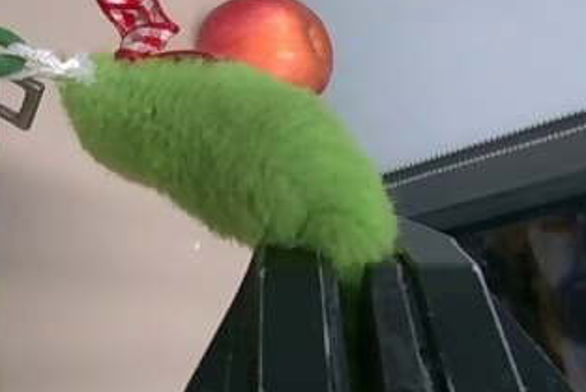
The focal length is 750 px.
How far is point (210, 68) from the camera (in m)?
0.098
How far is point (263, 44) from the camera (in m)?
0.476
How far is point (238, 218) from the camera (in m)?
0.084
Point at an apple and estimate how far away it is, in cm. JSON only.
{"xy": [266, 30], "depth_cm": 47.8}
